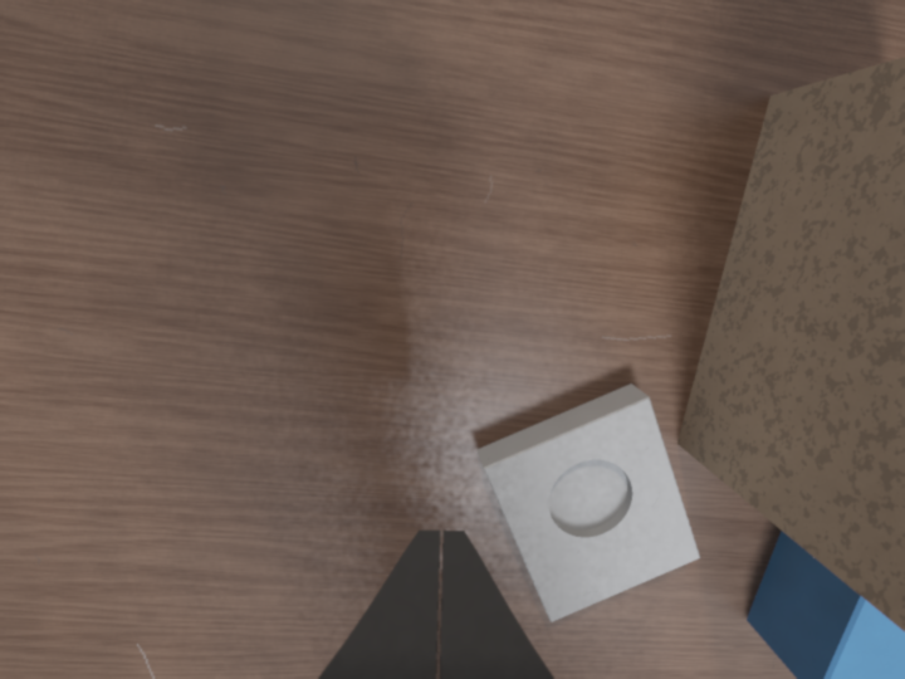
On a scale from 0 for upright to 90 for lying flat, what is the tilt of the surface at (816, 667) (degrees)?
about 0°
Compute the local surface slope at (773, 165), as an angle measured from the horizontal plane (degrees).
about 90°
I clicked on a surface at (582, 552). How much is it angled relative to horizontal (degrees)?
about 0°
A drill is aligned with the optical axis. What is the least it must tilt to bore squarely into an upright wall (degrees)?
about 74°
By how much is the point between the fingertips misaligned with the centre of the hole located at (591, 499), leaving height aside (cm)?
about 5.9 centimetres
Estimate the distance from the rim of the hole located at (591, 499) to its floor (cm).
about 0.4 centimetres
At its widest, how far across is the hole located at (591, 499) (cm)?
about 3.1 centimetres
